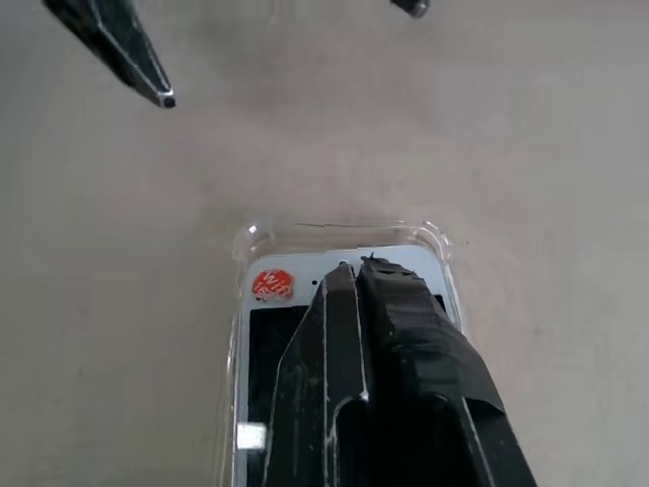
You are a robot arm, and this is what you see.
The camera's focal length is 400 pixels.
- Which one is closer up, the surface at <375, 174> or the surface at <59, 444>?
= surface at <59, 444>
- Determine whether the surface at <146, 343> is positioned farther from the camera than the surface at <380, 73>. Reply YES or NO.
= NO
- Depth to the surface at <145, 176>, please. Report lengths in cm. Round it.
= 12
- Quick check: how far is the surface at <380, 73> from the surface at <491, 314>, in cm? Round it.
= 9
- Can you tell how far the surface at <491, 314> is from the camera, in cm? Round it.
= 11
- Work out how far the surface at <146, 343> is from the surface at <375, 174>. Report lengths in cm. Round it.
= 8
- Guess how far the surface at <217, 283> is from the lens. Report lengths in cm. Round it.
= 11
